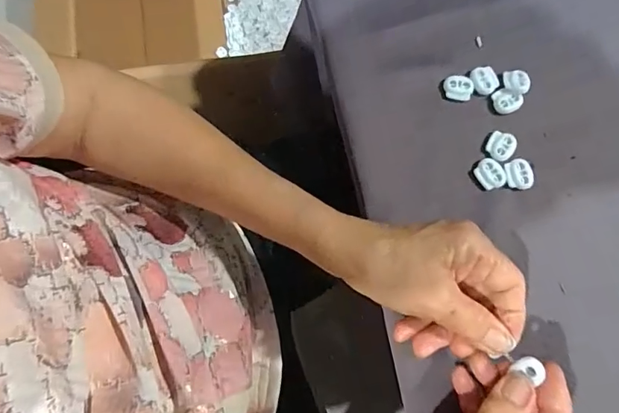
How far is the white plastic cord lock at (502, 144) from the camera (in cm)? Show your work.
Edge pixels: (483, 146), (517, 146)
Physical span ≈ 2.5 cm
Span in the image = 517 - 483 = 34 px
Focal length ≈ 460 px
Distance = focal length · physical span / span in the image = 460 · 2.5 / 34 = 33.8 cm
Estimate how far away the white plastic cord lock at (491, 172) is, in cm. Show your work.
Edge pixels: (472, 174), (506, 174)
Physical span ≈ 2.4 cm
Span in the image = 506 - 472 = 34 px
Distance = focal length · physical span / span in the image = 460 · 2.4 / 34 = 32.5 cm
